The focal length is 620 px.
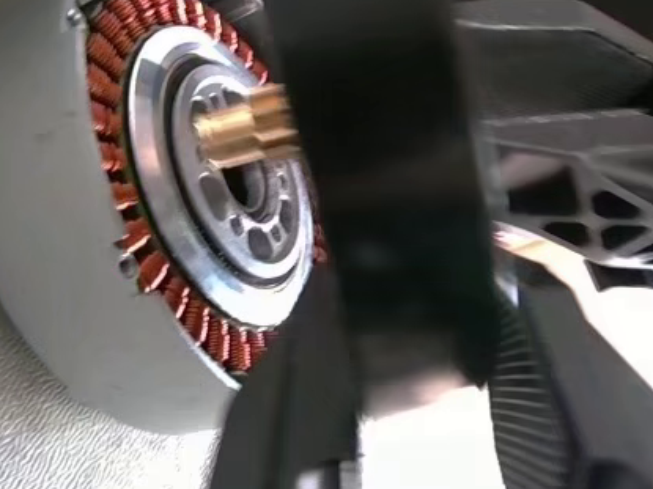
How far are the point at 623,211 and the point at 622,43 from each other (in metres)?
0.04

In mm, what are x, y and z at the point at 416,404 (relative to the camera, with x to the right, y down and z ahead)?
(11, 19, 76)

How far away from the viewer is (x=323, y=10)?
0.170 feet

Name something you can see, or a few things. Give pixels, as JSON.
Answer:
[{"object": "motor housing", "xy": [21, 209]}]

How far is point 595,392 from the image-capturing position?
63mm

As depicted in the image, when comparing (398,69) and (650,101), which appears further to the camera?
(650,101)

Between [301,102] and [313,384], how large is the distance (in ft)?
0.10

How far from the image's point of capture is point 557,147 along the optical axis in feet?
0.29

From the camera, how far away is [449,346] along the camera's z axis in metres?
0.07

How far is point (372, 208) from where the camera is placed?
0.197ft

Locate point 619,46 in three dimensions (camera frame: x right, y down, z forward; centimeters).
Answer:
(5.7, -3.9, 11.7)

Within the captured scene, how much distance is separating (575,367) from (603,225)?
4.7 cm

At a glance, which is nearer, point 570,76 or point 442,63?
point 442,63

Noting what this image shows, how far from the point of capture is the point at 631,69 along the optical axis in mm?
120

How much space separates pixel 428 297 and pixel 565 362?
0.02 m

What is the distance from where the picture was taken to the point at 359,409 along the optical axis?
6.7cm

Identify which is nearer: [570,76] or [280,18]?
[280,18]

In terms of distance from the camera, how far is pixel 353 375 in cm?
7.0
